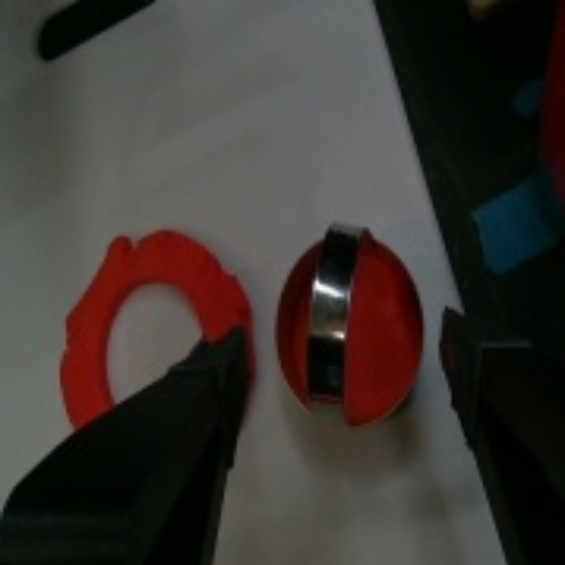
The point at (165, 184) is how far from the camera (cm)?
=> 24.5 cm
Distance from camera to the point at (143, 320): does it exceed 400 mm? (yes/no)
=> no
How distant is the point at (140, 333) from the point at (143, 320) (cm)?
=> 0.5 cm
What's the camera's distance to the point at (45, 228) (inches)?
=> 10.2 in
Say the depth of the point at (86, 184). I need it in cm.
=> 25.8 cm
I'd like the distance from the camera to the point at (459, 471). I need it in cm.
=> 18.4 cm
